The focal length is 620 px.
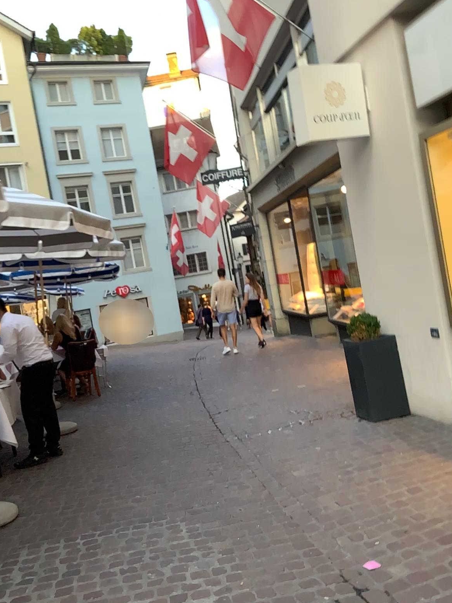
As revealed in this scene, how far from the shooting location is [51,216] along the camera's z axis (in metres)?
3.76

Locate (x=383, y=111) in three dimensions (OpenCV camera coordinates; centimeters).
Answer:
(126, -152, 495)

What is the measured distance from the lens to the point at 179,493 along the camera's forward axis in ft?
14.2

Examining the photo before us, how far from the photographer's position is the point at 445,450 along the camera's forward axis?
4.33m

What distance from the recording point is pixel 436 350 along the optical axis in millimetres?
4736

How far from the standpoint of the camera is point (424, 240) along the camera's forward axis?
15.1 ft

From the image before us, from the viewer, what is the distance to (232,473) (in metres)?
4.60

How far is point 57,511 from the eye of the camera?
4329mm

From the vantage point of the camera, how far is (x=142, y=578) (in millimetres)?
3160

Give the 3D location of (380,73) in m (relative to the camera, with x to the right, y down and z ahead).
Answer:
(1.24, -1.82, 4.93)

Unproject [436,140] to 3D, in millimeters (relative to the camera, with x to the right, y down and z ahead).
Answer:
(1556, -1189, 4584)

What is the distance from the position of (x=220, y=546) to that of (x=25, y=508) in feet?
5.82

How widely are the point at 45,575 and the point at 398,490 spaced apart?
2.05 m

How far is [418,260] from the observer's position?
4737mm
